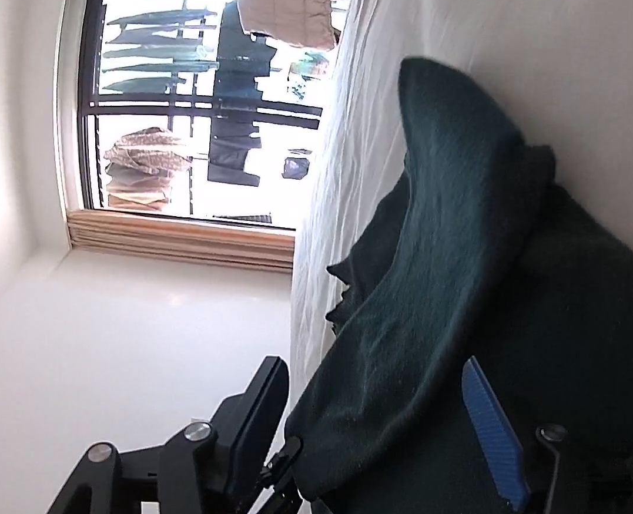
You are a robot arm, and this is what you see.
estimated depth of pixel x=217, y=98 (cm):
226.0
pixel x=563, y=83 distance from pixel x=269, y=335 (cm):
211.5
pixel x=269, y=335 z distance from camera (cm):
211.3
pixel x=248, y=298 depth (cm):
236.4
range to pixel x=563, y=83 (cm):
10.4
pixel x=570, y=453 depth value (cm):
5.4
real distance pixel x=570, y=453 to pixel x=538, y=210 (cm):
8.9
